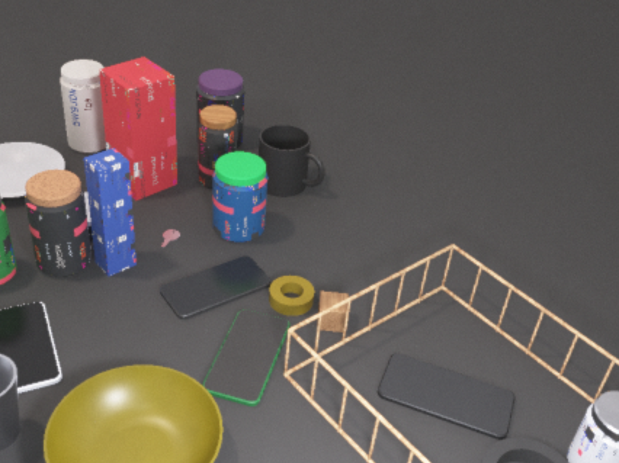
<question>The jar @ (239, 196) from the box @ (111, 211), distance? Tell me briefly.</question>
<answer>Taking depth into account, the jar @ (239, 196) and the box @ (111, 211) are 0.184 m apart.</answer>
<question>The spot at (221, 111) from the spot at (241, 158), distance? Tell me briefly.</question>
<answer>Taking depth into account, the spot at (221, 111) and the spot at (241, 158) are 0.126 m apart.</answer>
<question>The spot at (180, 450) from the spot at (509, 315), distance? Tell me briefly.</question>
<answer>Taking depth into account, the spot at (180, 450) and the spot at (509, 315) are 0.494 m apart.</answer>
<question>The spot at (108, 298) from the spot at (259, 97), distance? Tell me briefly.</question>
<answer>Taking depth into account, the spot at (108, 298) and the spot at (259, 97) are 0.629 m apart.</answer>
<question>What's the camera's distance to the jar @ (239, 196)? Tell me briefly.</question>
<answer>The camera is separated from the jar @ (239, 196) by 1.073 m.</answer>
